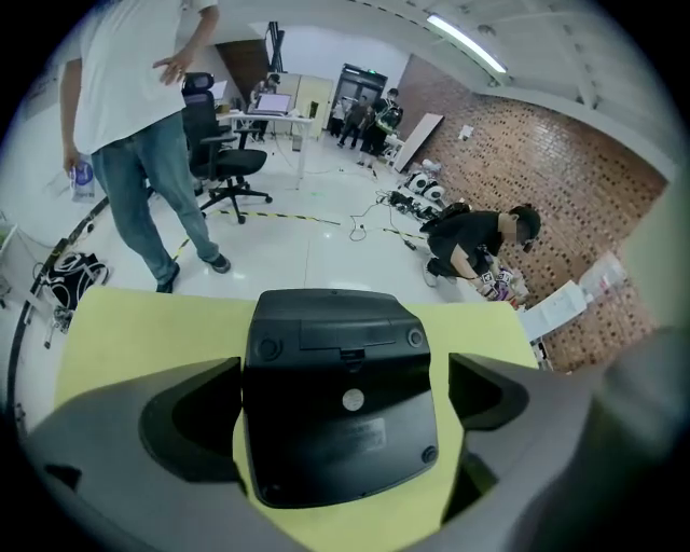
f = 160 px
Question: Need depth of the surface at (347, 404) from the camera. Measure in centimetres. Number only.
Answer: 9.2

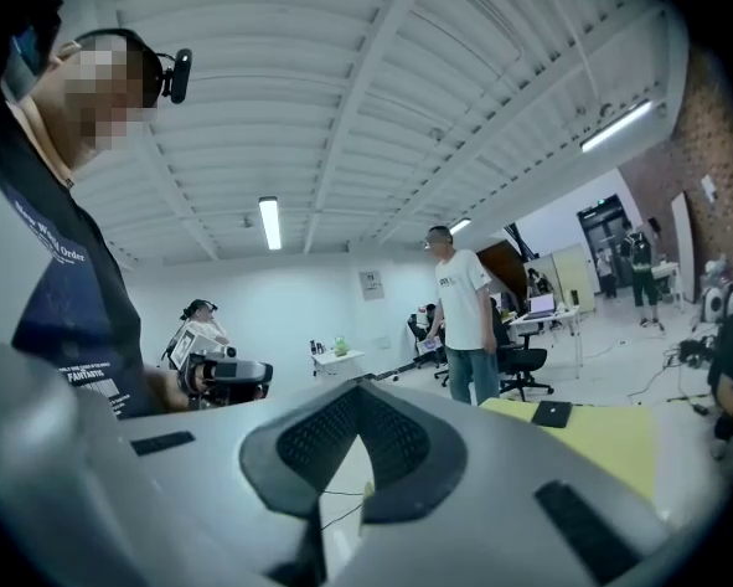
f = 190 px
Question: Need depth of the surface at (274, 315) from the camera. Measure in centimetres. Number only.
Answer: 311.8

